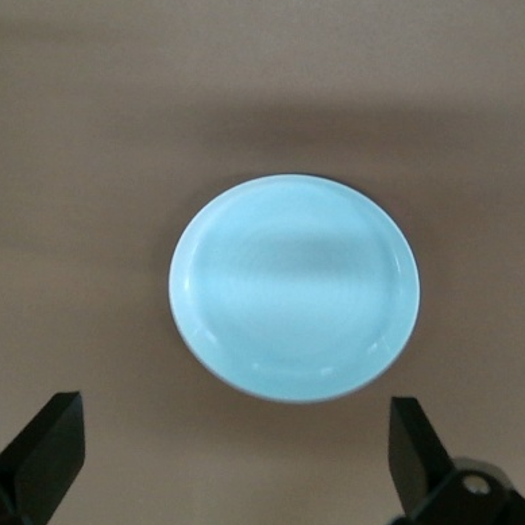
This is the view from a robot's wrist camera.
[request] From this photo, how wide is the pale blue plate? (in centimetres)
[reply] ~18.2 cm
